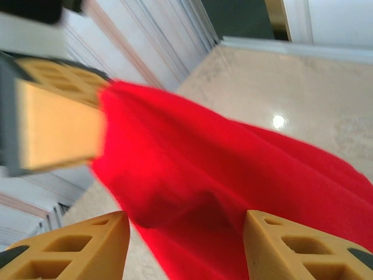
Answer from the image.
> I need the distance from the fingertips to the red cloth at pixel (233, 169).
2.9 centimetres
